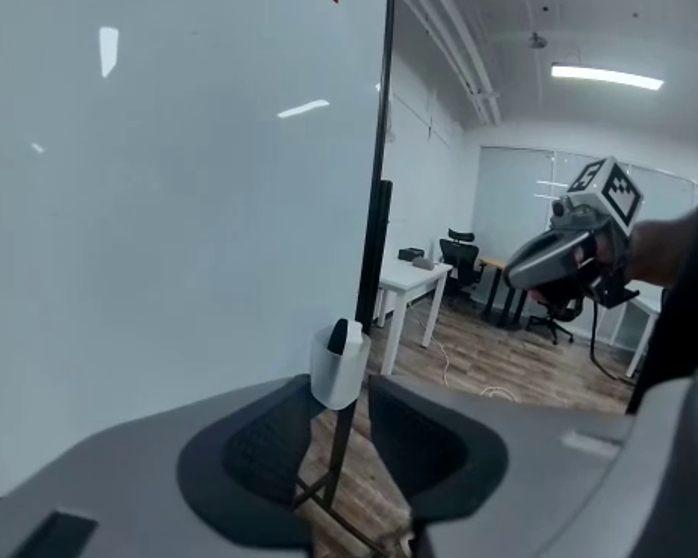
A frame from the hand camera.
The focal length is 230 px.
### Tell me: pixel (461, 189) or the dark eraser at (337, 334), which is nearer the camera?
The dark eraser at (337, 334).

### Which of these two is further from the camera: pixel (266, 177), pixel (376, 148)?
Pixel (376, 148).

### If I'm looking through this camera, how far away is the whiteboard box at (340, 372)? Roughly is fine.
About 11 inches.

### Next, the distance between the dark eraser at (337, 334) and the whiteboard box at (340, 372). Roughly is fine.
About 2 inches.

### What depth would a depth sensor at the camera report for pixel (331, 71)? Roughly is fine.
About 8 inches.

